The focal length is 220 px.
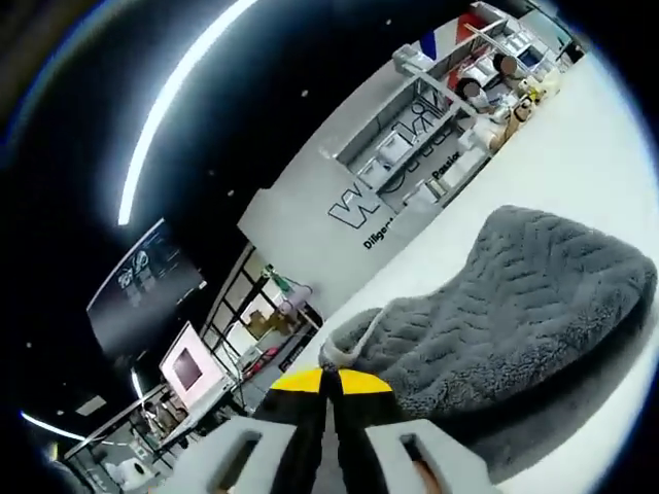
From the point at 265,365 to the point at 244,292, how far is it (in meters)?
2.396

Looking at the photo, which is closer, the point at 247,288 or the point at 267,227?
the point at 267,227

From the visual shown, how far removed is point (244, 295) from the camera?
4250 millimetres

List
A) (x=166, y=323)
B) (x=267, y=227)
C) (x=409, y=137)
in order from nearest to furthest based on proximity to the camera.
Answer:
(x=166, y=323), (x=409, y=137), (x=267, y=227)

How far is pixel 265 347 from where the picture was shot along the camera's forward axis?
2732 mm

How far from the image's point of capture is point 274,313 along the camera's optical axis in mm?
2918

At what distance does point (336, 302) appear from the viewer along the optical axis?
9.921 ft

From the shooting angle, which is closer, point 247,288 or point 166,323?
point 166,323

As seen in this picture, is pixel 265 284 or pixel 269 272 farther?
pixel 265 284

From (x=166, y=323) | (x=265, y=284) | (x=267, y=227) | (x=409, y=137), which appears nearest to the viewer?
(x=166, y=323)

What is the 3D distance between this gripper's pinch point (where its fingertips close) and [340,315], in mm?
886

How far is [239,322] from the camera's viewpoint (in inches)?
176.40

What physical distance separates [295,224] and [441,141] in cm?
230.2

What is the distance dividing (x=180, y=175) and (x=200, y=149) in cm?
38.1

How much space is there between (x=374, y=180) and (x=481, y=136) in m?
1.225

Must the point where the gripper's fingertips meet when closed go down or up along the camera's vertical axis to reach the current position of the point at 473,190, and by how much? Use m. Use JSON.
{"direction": "up", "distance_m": 0.345}

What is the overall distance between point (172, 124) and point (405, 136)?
2673 mm

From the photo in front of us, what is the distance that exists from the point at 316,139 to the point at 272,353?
113.00 inches

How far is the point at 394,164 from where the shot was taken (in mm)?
1884

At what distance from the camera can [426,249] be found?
634 millimetres

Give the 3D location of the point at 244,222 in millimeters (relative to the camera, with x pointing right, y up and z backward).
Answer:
(-1367, 685, -3194)

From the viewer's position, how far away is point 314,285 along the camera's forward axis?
3.063 metres

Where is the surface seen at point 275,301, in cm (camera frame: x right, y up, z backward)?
(-106.0, -66.9, -401.2)

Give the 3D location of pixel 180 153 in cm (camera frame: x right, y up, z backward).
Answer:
(-163.0, 122.0, -169.7)

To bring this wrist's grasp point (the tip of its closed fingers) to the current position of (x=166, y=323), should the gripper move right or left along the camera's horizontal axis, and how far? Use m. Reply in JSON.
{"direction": "left", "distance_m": 0.598}

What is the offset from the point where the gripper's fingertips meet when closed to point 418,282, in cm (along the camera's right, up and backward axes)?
(18.3, 1.9, -32.7)

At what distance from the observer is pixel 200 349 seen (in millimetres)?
588
